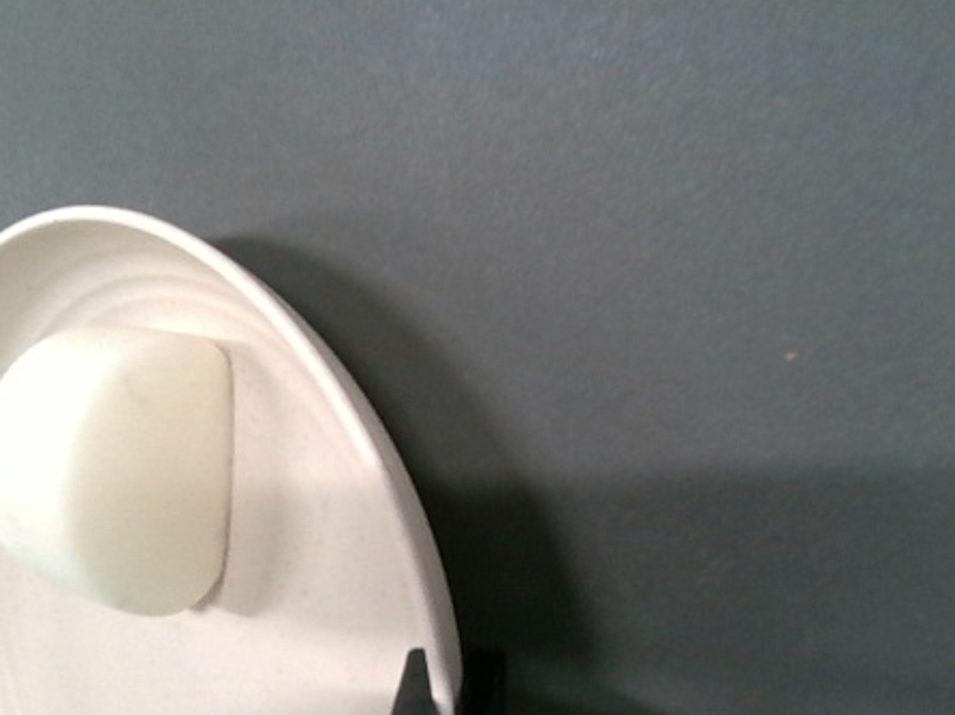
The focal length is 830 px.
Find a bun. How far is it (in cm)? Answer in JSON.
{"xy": [110, 466], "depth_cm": 16.3}
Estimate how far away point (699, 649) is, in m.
0.142
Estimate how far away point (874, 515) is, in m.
0.122
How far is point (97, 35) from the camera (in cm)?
19.9
